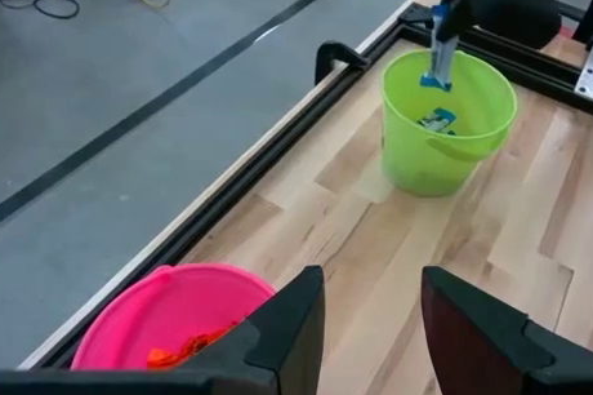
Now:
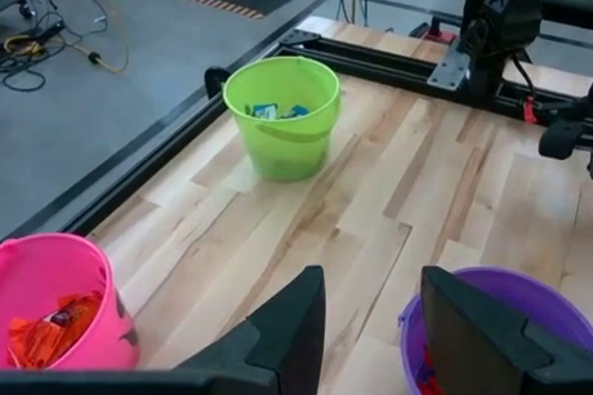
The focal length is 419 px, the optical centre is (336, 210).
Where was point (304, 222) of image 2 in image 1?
[451, 250]
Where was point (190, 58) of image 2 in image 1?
[237, 2]
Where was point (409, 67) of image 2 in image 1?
[544, 67]
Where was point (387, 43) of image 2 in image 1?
hidden
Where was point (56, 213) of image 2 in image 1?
[91, 158]
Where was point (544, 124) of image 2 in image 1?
out of view
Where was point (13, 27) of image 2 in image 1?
out of view
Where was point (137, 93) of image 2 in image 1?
[177, 35]
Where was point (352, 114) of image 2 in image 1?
hidden
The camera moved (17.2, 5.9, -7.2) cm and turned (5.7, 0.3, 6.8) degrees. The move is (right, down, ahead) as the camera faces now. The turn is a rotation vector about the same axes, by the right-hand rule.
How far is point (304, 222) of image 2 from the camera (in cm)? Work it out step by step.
Match in image 1: (451, 250)
Lens distortion: small
With the camera's turn undone = (451, 250) rotated by (-5.7, -0.3, -6.8) degrees = (457, 278)
Shift in x = 457 - 304 = 153 px
Pixels from centre = 457 - 336 = 121 px
Depth = (focal length × move right - pixels from centre × move ahead) / shift = (419 × 17.2 - 121 × (-7.2)) / 153 = (7206.8 - (-871.2)) / 153 = 8078 / 153 = 52.8 cm
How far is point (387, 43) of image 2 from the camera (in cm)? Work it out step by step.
Match in image 1: hidden, so can't triangulate
Depth ≈ 80.6 cm
